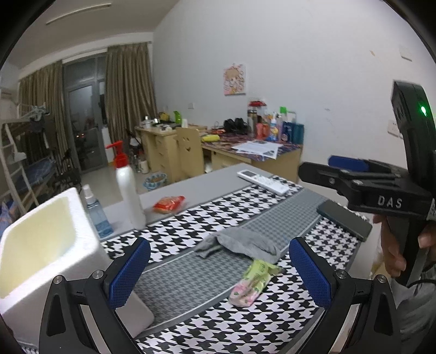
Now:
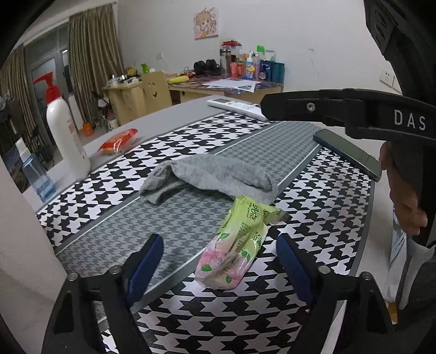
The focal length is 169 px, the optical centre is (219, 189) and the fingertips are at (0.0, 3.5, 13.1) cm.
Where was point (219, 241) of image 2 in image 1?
[244, 281]
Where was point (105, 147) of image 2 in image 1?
[159, 207]
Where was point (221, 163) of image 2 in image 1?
[247, 235]
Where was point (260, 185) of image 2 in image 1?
[270, 251]
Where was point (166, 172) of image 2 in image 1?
[213, 240]
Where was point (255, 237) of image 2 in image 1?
[262, 281]
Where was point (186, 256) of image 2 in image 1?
[222, 289]
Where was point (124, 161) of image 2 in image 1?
[175, 221]
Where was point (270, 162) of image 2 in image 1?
[280, 233]
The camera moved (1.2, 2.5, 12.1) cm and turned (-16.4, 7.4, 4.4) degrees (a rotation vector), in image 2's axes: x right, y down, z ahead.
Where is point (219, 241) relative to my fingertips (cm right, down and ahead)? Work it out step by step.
Match in image 1: (244, 281)
Lens distortion: too large to triangulate
Depth ≈ 9.6 cm
Right of the camera = (x - centre x) · depth / focal length = (219 - 219) · 9.6 / 169 = 0.0 cm
Down from the camera = (y - centre y) · depth / focal length = (241 - 189) · 9.6 / 169 = 3.0 cm
From the fingertips = (right, down, depth) - fingertips = (0.0, 3.0, 9.6) - (0.0, 3.5, 13.1) = (0.0, -0.5, -3.5) cm
If I closed now, would that point be between the fingertips? maybe
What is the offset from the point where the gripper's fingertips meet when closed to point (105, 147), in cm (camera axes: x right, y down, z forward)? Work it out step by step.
Match in image 1: (159, 207)
Lens distortion: too large to triangulate
Depth ≈ 25.3 cm
Right of the camera ≈ -21.1 cm
Down from the camera ≈ -7.9 cm
From the fingertips = (right, down, depth) - fingertips = (-21.1, -7.9, 25.3) - (0.0, 3.5, 13.1) = (-21.1, -11.4, 12.2) cm
If I closed now, would that point be between the fingertips? no
